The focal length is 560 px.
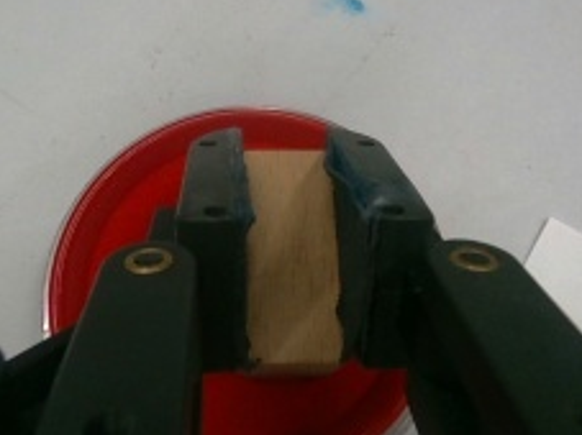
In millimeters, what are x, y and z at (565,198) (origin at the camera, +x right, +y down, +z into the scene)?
(62, -4, 130)

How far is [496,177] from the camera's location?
13.1cm

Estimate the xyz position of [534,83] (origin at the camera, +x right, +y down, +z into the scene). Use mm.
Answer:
(60, -33, 141)

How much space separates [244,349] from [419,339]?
0.085ft

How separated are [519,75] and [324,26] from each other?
0.166 ft

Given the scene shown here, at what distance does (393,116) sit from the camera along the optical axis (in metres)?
0.14

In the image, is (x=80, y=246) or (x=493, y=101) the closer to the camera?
(x=80, y=246)

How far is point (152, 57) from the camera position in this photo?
0.14 meters

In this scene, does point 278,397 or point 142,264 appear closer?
point 142,264

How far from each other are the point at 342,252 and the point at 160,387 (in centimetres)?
4.5

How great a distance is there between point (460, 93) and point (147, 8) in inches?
3.36

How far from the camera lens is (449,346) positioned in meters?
0.07

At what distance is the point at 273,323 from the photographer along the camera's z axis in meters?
0.09

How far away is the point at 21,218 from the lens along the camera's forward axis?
126 mm

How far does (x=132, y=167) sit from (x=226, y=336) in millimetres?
49

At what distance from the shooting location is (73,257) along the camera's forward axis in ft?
0.35

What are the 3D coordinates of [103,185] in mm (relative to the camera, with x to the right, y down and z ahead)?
(-39, -7, 112)

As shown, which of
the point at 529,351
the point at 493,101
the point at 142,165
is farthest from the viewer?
the point at 493,101

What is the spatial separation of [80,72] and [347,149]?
0.08 m

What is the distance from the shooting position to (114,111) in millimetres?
137

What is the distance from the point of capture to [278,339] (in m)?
0.09

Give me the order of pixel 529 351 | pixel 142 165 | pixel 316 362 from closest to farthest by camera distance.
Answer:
1. pixel 529 351
2. pixel 316 362
3. pixel 142 165

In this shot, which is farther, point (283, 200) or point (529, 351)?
point (283, 200)
